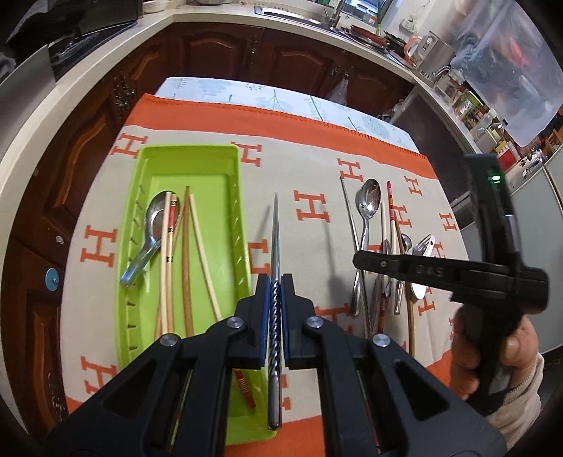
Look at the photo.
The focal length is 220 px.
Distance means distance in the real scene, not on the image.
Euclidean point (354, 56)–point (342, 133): 61.7 cm
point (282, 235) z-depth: 25.2 cm
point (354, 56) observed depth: 66.7 cm
